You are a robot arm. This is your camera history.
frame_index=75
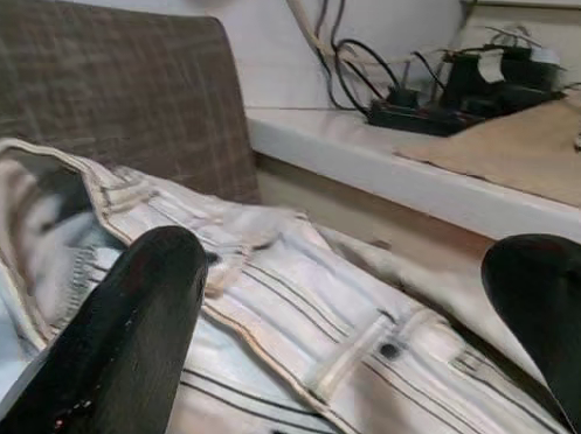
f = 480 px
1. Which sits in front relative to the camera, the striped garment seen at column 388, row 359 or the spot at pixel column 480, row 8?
The striped garment seen at column 388, row 359.
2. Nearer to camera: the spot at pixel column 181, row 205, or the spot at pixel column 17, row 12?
The spot at pixel column 181, row 205.
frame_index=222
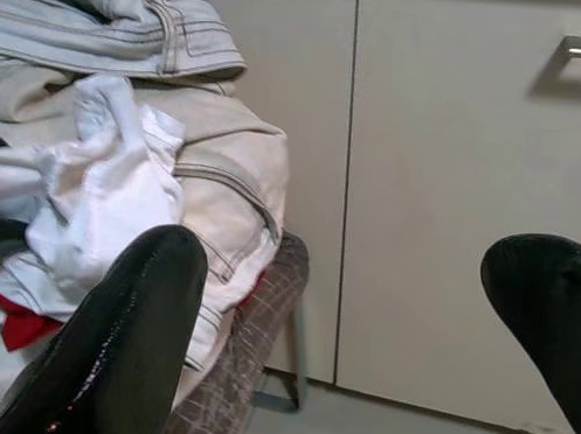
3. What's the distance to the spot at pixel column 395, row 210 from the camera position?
0.561 metres.
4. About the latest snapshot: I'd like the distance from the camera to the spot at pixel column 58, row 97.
0.314 metres.
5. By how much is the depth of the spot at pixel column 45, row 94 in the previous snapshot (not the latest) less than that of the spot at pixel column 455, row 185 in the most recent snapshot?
0.139 metres.
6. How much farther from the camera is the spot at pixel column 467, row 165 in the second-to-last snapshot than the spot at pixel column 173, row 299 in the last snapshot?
0.336 metres.
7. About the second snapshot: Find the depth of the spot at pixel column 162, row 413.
0.078 metres.
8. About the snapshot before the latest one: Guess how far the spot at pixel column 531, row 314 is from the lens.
0.086 metres.
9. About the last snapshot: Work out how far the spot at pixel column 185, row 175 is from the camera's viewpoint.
0.303 metres.
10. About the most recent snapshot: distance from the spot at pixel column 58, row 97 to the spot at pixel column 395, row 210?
0.377 metres.
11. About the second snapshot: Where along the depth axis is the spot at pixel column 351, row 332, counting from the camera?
0.724 metres.
